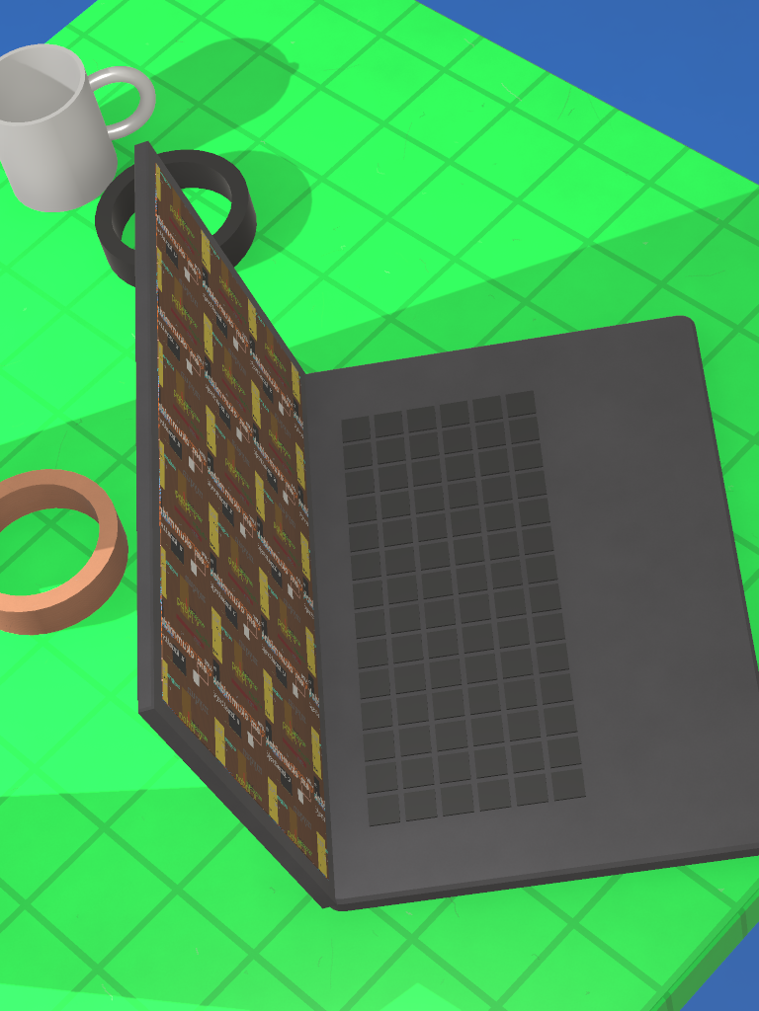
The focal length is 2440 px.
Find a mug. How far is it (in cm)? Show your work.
Pixel: (65, 139)
Edges: (78, 56), (78, 207)
Apparent size = 207 − 56 = 151 px
True size ≈ 9.6 cm
Distance = focal length × true size ÷ apparent size = 2440 × 9.6 ÷ 151 = 155.1 cm
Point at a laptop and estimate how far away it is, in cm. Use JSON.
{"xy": [436, 592], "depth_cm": 131.6}
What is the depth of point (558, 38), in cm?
251.4
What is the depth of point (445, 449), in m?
1.371
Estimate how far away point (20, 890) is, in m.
1.268
